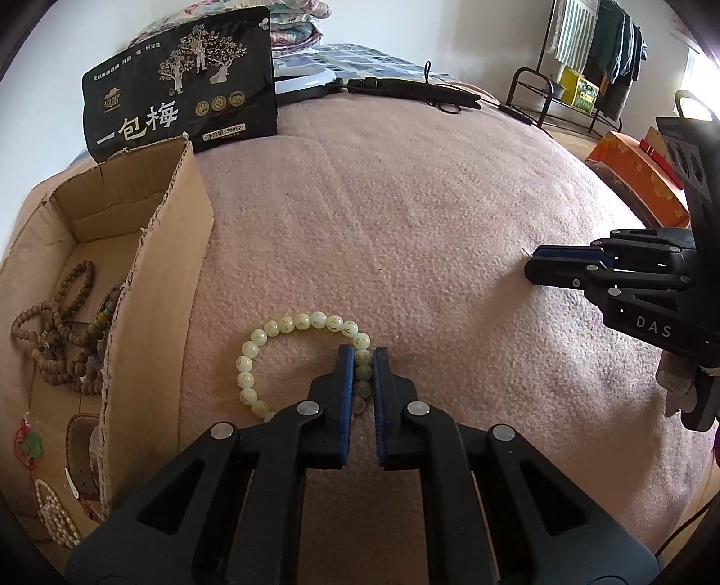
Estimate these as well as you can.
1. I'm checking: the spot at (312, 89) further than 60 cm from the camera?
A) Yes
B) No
B
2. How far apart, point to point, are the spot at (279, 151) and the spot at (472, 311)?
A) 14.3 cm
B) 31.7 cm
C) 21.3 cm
C
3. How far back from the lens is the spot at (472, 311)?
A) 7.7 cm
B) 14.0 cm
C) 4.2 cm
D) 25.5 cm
B
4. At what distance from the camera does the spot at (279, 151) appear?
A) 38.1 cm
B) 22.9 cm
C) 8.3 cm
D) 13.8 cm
B
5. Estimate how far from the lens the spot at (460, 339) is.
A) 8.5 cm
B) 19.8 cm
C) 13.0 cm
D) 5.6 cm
C
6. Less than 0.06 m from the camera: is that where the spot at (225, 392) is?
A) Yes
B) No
B
